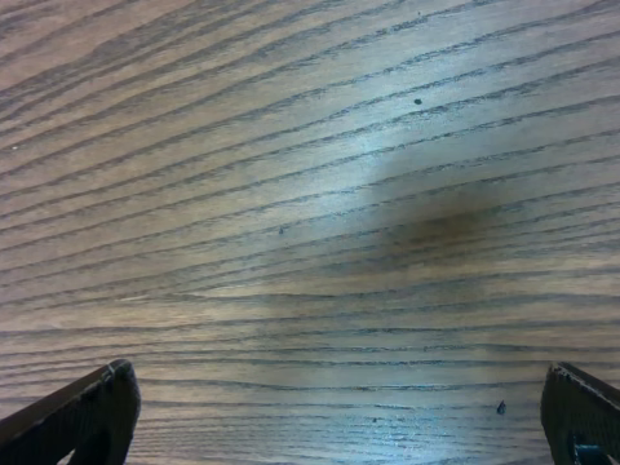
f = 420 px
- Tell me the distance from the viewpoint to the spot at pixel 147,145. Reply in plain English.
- The depth is 16.5 centimetres.
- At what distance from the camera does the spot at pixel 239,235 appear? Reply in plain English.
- It's 16.0 centimetres away.
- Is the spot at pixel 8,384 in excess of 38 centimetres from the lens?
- no
